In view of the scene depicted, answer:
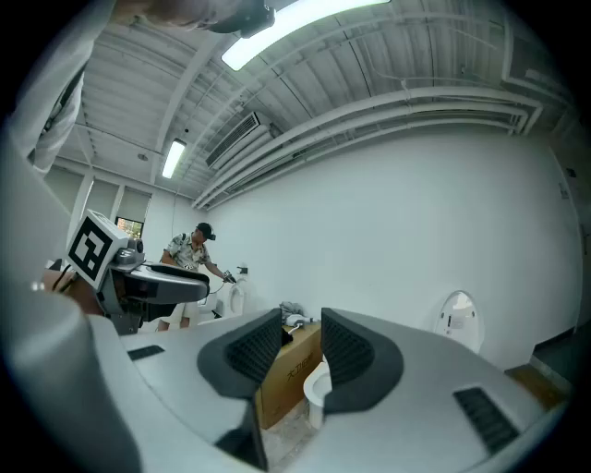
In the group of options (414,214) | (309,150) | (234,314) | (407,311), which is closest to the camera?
(407,311)

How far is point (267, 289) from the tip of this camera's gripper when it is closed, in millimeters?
1790

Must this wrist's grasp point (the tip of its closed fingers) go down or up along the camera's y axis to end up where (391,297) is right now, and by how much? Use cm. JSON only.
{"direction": "down", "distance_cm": 42.5}

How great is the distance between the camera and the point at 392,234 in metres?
1.056

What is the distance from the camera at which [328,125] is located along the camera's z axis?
1.334 meters

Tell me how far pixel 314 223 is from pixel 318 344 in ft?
3.957

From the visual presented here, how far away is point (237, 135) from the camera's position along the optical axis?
141.5 centimetres

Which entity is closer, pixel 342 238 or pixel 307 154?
pixel 342 238

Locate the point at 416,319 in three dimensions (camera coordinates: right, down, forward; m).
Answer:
(0.951, 0.632, 0.811)

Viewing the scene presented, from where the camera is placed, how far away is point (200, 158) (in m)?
1.984

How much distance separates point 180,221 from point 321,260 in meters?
3.628

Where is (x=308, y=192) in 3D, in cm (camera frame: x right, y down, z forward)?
(14.1, -57.4, 164.3)

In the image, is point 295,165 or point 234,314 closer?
point 234,314

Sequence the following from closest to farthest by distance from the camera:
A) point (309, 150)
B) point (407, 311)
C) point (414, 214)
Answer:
point (407, 311) → point (414, 214) → point (309, 150)

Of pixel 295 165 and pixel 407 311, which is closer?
pixel 407 311

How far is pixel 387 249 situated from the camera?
1.063 meters

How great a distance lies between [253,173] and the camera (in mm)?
2107

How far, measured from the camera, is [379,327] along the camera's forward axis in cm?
7.1

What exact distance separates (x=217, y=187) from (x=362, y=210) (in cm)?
270.7

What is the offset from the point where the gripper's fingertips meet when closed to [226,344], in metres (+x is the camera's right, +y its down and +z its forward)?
(-0.028, -0.001, -0.051)

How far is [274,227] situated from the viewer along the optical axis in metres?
1.867

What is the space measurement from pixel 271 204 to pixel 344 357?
6.702 feet

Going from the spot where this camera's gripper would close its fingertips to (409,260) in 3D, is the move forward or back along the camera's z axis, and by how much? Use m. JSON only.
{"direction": "forward", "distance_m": 0.837}

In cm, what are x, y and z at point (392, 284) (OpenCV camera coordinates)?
(78.6, 36.5, 98.6)

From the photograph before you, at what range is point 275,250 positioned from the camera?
1.778 meters

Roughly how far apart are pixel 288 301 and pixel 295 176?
1593 mm

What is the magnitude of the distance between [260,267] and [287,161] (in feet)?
5.116
